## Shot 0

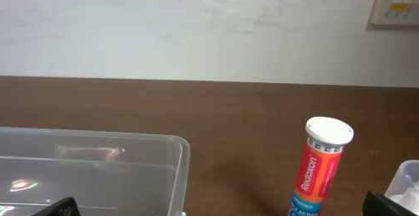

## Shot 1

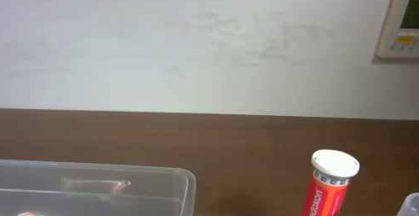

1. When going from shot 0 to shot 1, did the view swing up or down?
Up.
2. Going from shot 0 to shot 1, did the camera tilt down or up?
Up.
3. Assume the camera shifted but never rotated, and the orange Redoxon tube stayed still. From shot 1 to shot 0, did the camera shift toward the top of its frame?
No.
